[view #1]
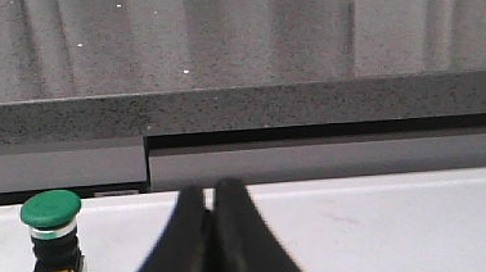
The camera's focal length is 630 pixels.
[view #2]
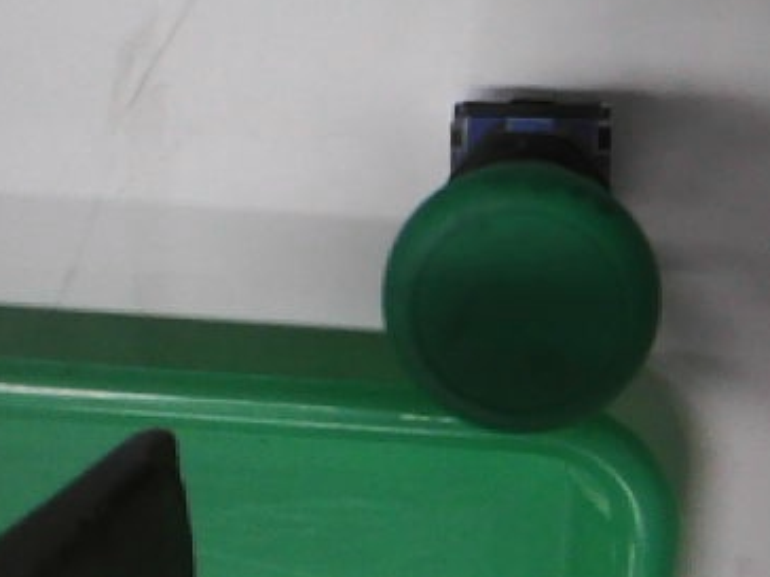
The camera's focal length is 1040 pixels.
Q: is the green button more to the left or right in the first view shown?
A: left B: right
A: A: left
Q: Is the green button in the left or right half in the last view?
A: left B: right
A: B: right
